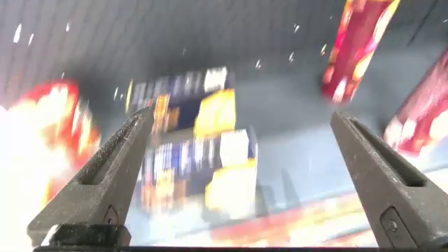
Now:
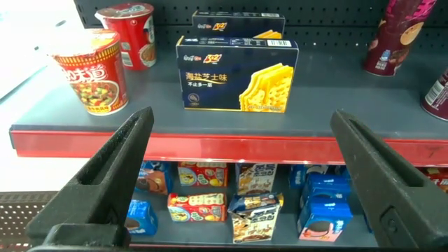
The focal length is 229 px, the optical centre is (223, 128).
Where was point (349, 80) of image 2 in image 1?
[311, 117]
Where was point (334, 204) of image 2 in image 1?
hidden
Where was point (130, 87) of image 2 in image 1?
hidden
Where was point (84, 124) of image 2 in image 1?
out of view
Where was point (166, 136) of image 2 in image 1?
out of view
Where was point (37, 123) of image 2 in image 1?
out of view
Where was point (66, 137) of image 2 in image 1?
out of view
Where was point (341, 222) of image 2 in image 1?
hidden
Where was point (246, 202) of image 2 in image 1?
hidden
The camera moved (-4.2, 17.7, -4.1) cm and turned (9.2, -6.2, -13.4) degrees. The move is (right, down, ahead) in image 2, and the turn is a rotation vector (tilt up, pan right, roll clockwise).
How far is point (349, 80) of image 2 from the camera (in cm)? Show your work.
Same point in image 1: (311, 117)
Lens distortion: small
Corrected for the turn = (311, 117) rotated by (-9.2, 6.2, 13.4) degrees = (338, 179)
Parallax in y = 179 - 80 = 99 px
Pixels from centre = 179 - 128 = 51 px
Depth = (focal length * move down - pixels from centre * move ahead) / parallax = (229 * 17.7 - 51 * (-4.1)) / 99 = (4053.3 - (-209.1)) / 99 = 4262.4 / 99 = 43.1 cm
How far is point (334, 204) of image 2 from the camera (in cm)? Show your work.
Same point in image 1: hidden, so can't triangulate
Estimated depth ≈ 54.0 cm
